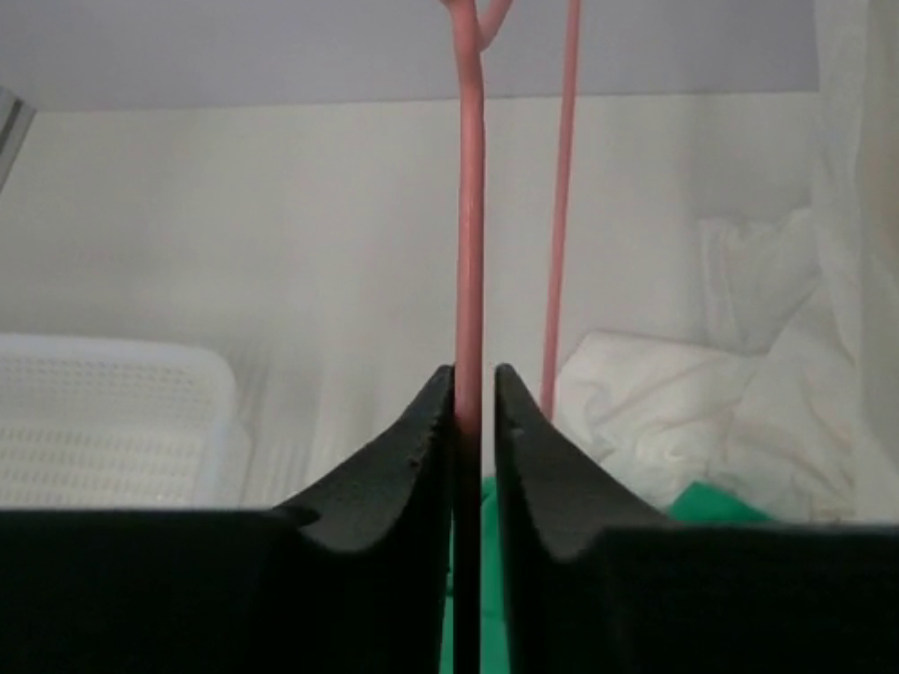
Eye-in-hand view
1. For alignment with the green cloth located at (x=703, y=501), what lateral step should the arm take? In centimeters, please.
13.2 to the right
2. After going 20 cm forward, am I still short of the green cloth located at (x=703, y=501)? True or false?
False
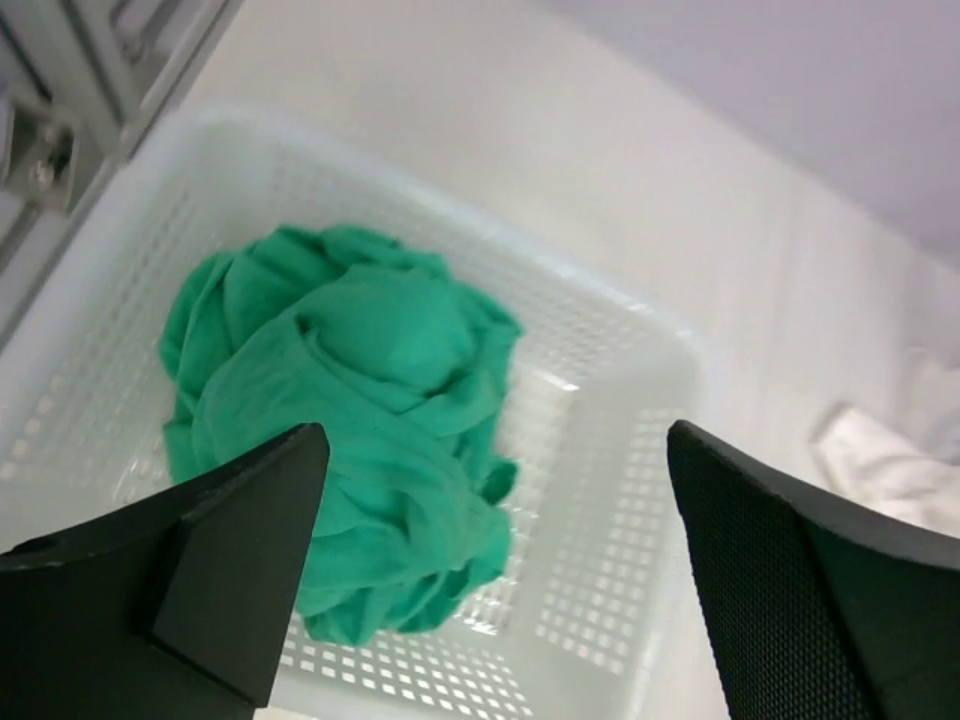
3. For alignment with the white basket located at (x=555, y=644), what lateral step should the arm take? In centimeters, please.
4.1 to the right
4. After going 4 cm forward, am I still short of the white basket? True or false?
False
